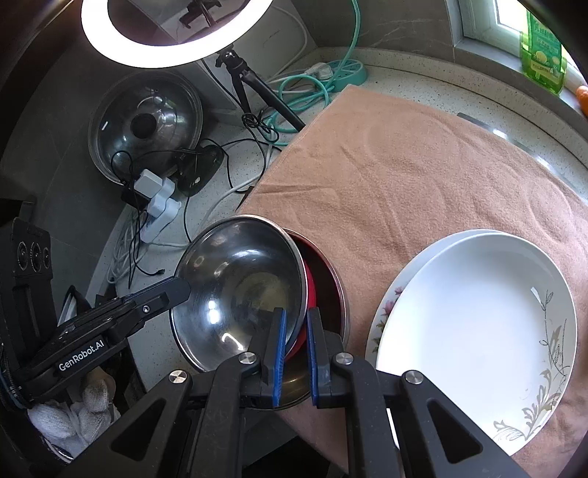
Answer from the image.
Camera distance of the tripod at <262, 91> in cm? Answer in JSON. -> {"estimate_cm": 28.8}
Camera distance of the peach towel at <423, 166> in cm? Answer in JSON. -> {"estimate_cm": 21.2}
Can you tell me whether point <398, 253> or the pot lid at <147, 121> is closer to the camera? Answer in JSON. -> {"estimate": "point <398, 253>"}
